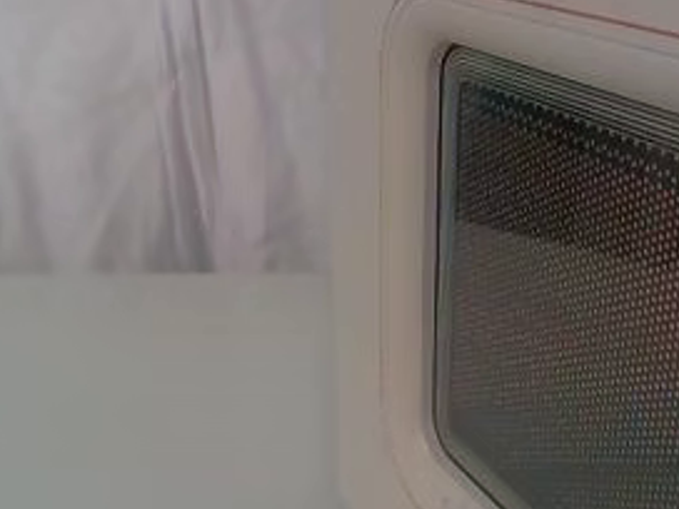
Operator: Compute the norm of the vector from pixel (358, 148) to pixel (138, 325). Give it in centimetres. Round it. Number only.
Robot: 31
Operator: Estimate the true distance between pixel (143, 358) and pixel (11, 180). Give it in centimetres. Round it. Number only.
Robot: 22
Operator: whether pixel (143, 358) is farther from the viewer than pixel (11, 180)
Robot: no
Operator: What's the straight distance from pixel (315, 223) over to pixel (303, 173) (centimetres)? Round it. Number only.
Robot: 4
